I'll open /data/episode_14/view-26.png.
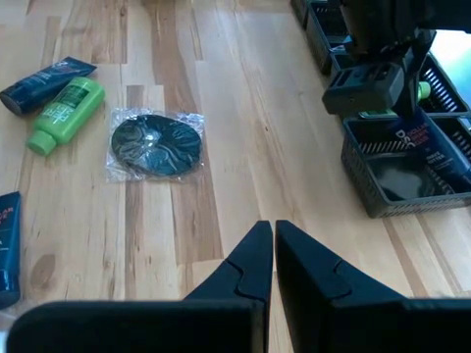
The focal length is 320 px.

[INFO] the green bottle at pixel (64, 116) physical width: 4 cm
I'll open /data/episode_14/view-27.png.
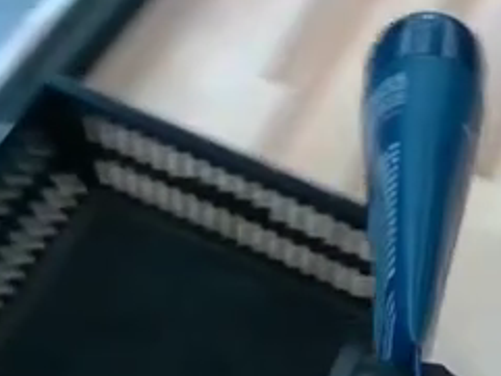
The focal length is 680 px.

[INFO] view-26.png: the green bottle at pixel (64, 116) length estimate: 10 cm
